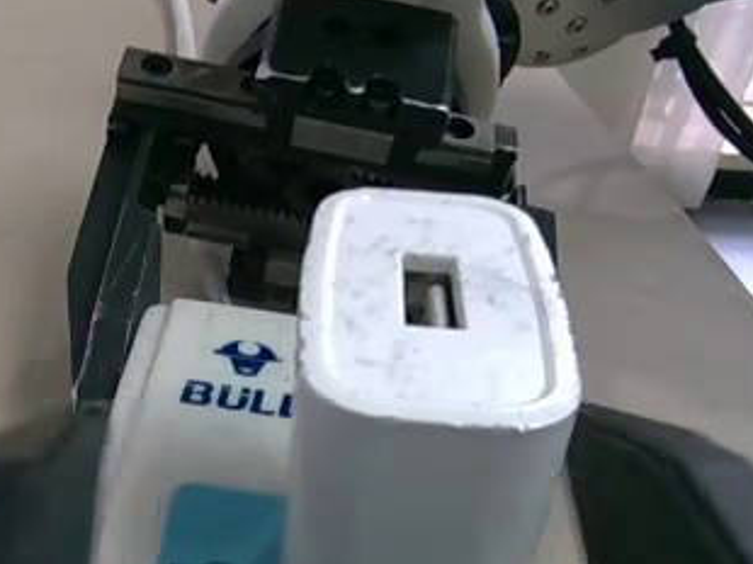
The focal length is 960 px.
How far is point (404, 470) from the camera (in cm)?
7.8
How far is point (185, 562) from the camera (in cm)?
11.3
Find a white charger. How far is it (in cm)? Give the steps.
Position in the image: (436, 409)
Edge pixels: (291, 468), (553, 487)
Size in pixels = √((553 - 291)² + (487 - 468)²) = 263 px
Real size ≈ 2.2 cm
Depth = focal length · real size / size in pixels = 960 · 2.2 / 263 = 8.0 cm
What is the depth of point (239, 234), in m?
0.20
